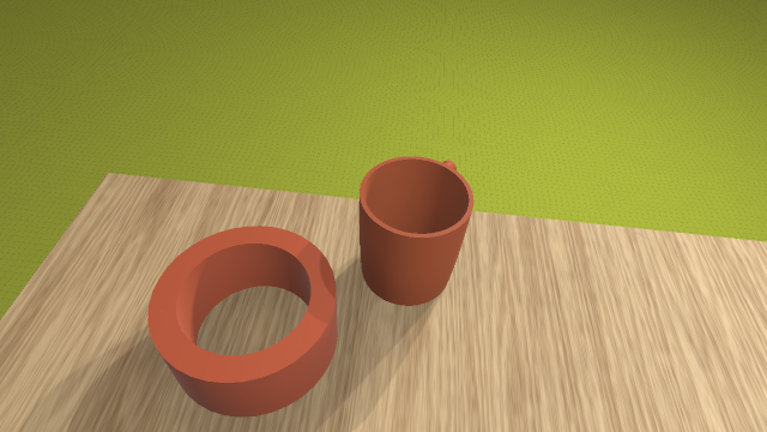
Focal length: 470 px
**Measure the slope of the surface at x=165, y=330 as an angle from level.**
~0 degrees

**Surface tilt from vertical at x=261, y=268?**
~0 degrees

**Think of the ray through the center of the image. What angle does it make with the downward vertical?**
~43 degrees

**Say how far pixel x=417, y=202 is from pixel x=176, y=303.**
~7 inches

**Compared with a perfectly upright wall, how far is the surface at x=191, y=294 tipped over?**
~0 degrees

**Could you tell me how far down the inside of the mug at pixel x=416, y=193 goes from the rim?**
~3 inches

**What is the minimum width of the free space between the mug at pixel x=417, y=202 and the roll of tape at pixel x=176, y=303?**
~1 inch

